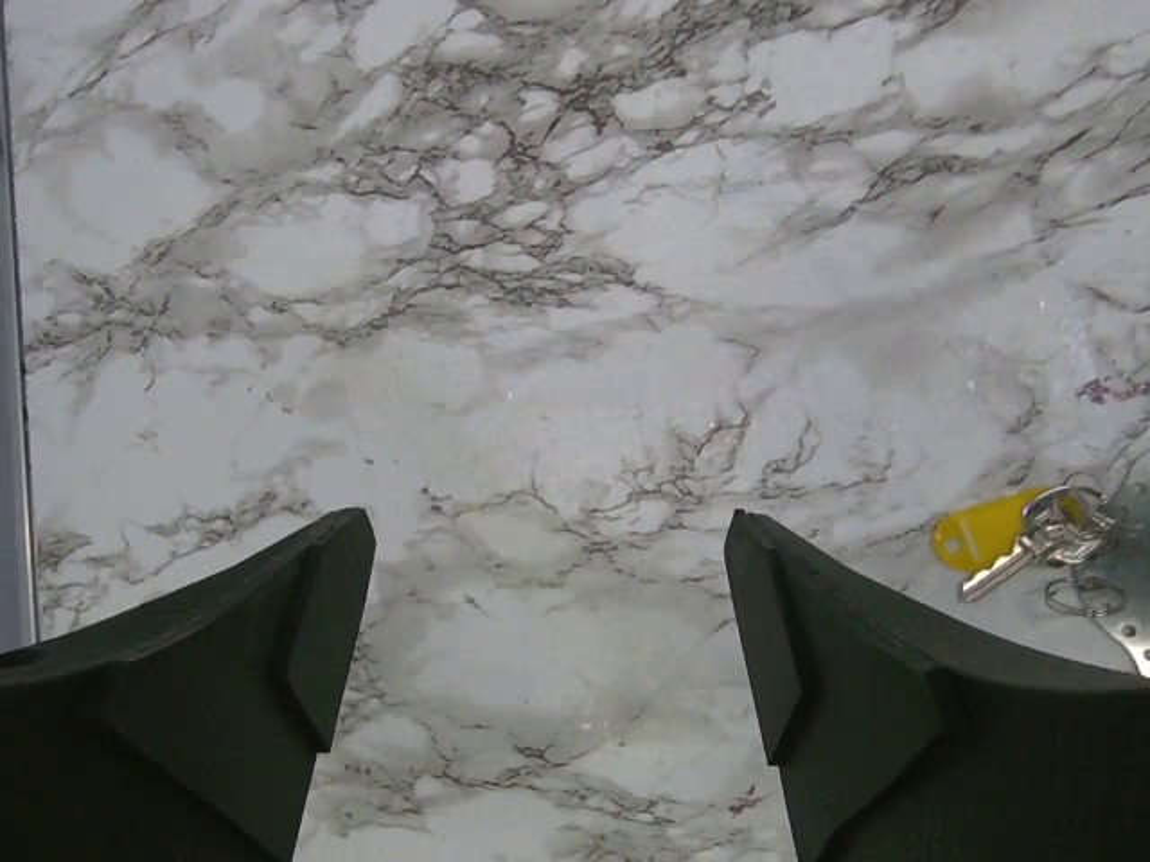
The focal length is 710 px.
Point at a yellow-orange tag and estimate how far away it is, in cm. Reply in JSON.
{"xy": [973, 537], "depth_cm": 25.4}
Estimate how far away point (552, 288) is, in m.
0.312
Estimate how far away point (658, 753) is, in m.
0.282
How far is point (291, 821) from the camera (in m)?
0.108
